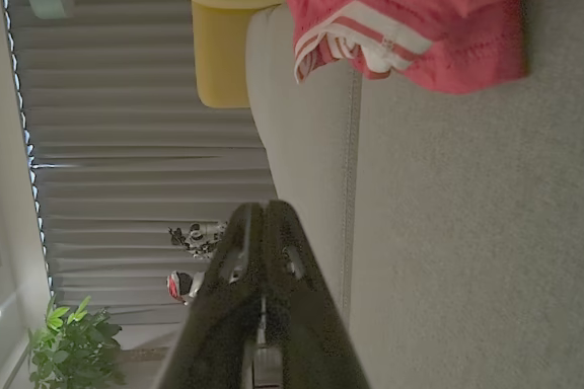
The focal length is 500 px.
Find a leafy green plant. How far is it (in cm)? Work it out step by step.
Position in the image: (71, 343)
Endpoints: (45, 322), (103, 388)
Size in pixels = √((103 - 45)² + (388 - 322)²) = 88 px
Actual size ≈ 63.1 cm
Depth = focal length · actual size / size in pixels = 500 · 63.1 / 88 = 358.5 cm
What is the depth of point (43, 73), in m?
3.748
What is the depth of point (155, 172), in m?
4.059
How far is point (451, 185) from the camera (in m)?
0.244
